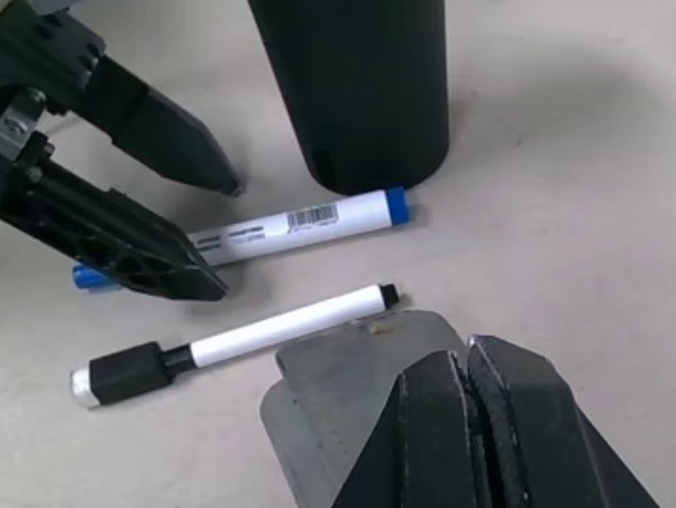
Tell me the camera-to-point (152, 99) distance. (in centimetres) 31.0 cm, roughly.
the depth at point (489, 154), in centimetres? 30.6 cm from the camera.
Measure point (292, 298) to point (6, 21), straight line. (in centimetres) It comes to 12.5 cm.
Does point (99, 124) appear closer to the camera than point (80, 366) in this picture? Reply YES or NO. NO
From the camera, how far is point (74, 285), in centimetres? Approximately 30.0 cm.
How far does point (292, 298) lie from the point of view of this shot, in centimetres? 26.9 cm from the camera.
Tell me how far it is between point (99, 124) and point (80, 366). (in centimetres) Best guess: 9.9 cm.
